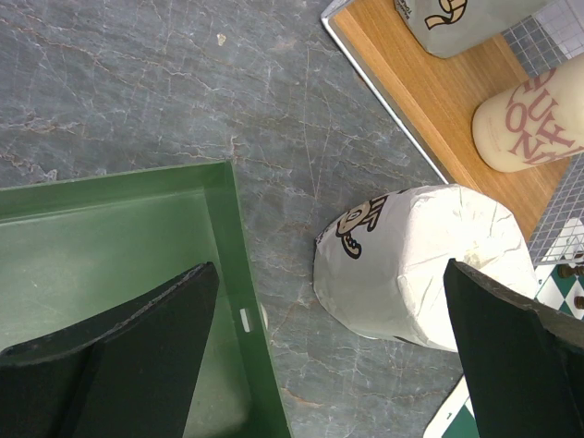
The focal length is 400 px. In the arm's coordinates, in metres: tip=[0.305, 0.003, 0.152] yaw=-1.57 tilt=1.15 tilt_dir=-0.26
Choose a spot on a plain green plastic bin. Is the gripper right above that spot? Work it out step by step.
Plain green plastic bin: pixel (58, 249)
Where the gripper would land: (256, 283)
Error right in the picture ≈ -0.100 m
Error up in the picture ≈ 0.019 m
Picture right, in the arm's axes = (cos(yaw), sin(yaw)) = (cos(-1.57), sin(-1.57)) = (0.001, -1.000)
Picture up, in the arm's axes = (-sin(yaw), cos(yaw)) = (1.000, 0.001)
Move = error right * picture right + error up * picture up = -0.100 * (0.001, -1.000) + 0.019 * (1.000, 0.001) = (0.019, 0.100) m
Target = tip + move = (0.305, 0.003) + (0.019, 0.100) = (0.324, 0.103) m
Length of the move = sqrt(0.019^2 + 0.100^2) = 0.102 m
Lined up (within 0.02 m)? 0.102 >= 0.02, so no
